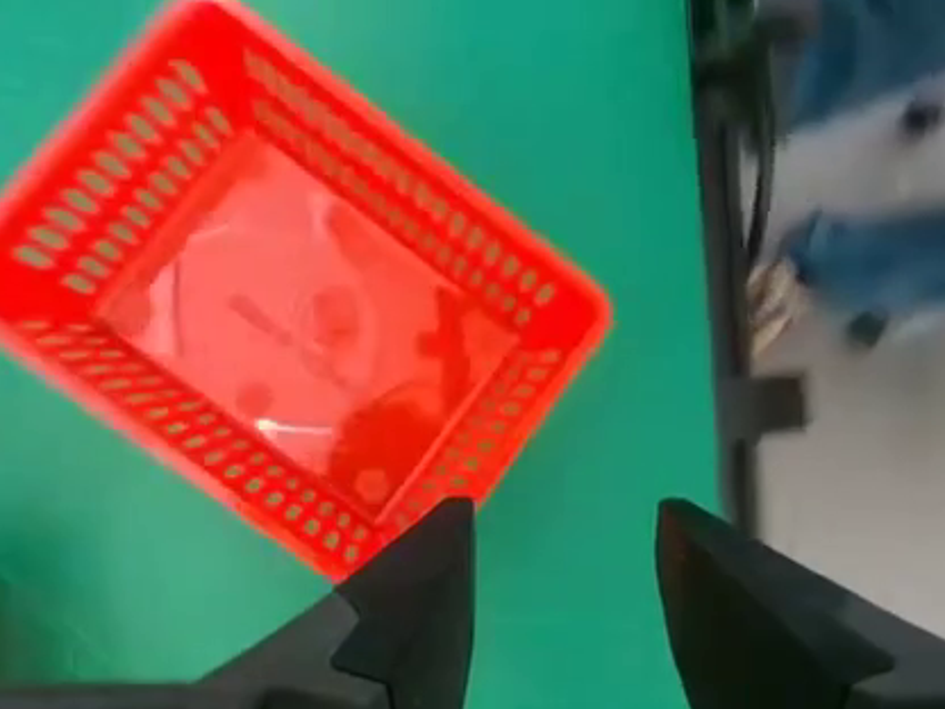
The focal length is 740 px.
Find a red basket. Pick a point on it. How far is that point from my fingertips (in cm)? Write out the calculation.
Where the fingertips would meet: at (569, 537), depth ≈ 11.0 cm
Red basket: at (251, 273), depth ≈ 27.3 cm
Forward = object depth − fingertip depth = 27.3 − 11.0 = 16.3 cm
Right of the fingertips ≈ -10.3 cm
Down from the fingertips ≈ -6.9 cm
Straight-line distance = √(forward² + right² + down²) = √(16.3² + (-10.3)² + (-6.9)²) = 20.5 cm
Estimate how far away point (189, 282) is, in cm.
26.9
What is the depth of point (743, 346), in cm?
31.4
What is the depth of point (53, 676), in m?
0.255
